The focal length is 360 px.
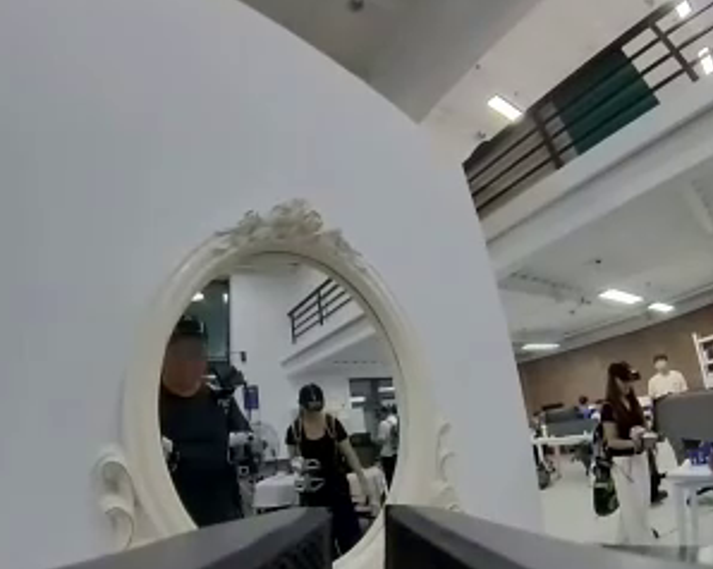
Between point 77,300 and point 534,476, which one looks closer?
point 77,300

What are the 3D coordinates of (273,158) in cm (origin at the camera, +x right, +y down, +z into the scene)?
(-18.1, -28.0, 77.4)

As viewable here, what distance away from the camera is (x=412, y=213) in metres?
0.968

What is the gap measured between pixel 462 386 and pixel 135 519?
70.6 centimetres

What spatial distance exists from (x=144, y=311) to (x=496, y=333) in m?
0.879

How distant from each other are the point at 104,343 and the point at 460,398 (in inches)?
28.18

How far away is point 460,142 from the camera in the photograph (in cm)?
601.7

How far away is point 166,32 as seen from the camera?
765 mm

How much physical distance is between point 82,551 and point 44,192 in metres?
0.555

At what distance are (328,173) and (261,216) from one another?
26.7 centimetres

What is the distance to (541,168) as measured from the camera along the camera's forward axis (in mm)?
3155

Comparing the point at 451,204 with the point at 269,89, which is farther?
the point at 451,204

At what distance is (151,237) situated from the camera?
56.0 centimetres

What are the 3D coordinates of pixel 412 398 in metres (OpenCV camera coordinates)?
(0.116, 0.233, 0.709)

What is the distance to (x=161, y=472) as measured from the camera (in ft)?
1.401

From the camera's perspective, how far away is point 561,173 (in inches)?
115.26

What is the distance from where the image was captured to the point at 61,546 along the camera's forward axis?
0.320 m

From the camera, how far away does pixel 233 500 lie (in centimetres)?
48.1

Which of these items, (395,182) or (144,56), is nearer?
(144,56)

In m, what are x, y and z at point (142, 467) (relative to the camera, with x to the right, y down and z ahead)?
(-0.295, 0.245, 0.411)

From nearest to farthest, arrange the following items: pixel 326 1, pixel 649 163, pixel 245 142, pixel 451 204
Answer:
1. pixel 245 142
2. pixel 451 204
3. pixel 649 163
4. pixel 326 1

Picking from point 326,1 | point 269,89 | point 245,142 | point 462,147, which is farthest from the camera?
point 462,147

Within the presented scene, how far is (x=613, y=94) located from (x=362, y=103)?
3.129 m
